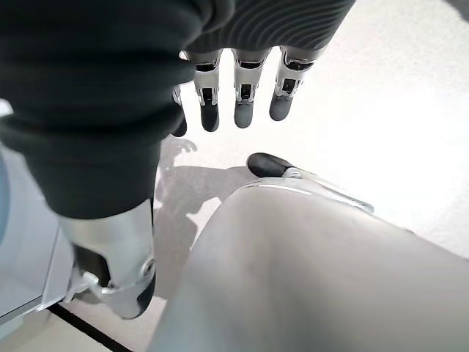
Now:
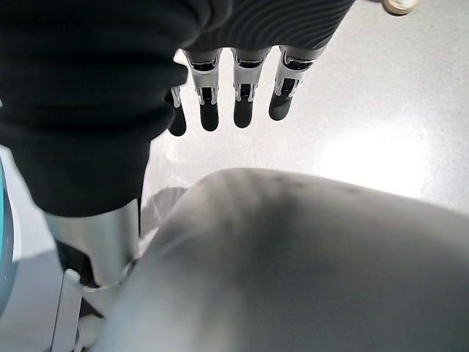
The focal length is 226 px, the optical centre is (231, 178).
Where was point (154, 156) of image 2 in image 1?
hidden
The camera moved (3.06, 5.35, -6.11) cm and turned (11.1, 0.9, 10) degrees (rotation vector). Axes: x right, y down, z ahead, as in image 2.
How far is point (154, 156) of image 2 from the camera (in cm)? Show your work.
Same point in image 1: hidden, so can't triangulate
Estimated depth ≈ 84.3 cm
